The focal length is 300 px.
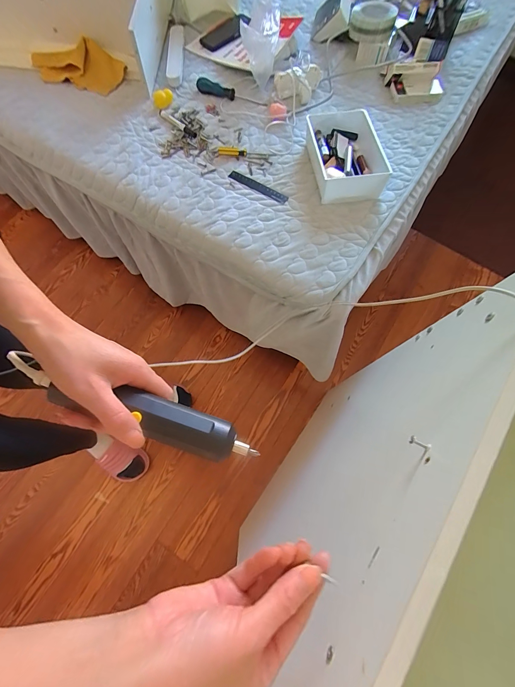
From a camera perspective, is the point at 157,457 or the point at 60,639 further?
the point at 157,457

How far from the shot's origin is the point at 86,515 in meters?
0.863

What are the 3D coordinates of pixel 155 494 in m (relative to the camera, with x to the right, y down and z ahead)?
(-0.302, 0.448, 0.882)

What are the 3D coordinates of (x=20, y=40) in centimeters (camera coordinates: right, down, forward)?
(-63.4, -81.0, 79.6)

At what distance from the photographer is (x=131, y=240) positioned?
81.2cm

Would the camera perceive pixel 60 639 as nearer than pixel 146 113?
Yes

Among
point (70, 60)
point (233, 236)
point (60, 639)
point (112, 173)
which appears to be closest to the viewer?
point (60, 639)

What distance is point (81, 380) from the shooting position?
0.225 metres

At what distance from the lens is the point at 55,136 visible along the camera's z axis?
2.411 feet

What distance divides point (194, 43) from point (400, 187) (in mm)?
780

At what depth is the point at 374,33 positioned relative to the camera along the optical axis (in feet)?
2.628

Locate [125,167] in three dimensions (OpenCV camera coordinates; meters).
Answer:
(-0.315, -0.418, 0.708)

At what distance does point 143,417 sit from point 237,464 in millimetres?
720

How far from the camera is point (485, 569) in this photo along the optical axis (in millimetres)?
229

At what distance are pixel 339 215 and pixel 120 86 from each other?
69.0 cm

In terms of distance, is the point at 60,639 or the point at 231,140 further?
the point at 231,140

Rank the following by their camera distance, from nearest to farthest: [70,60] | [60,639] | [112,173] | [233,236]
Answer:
[60,639] → [233,236] → [112,173] → [70,60]

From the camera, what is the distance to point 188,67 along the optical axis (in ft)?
2.793

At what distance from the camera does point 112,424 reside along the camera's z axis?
0.231 metres

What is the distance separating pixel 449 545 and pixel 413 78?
41.62 inches

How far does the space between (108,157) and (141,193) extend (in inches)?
5.61

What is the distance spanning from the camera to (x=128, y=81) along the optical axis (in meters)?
0.823

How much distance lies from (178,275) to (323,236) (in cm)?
41.4
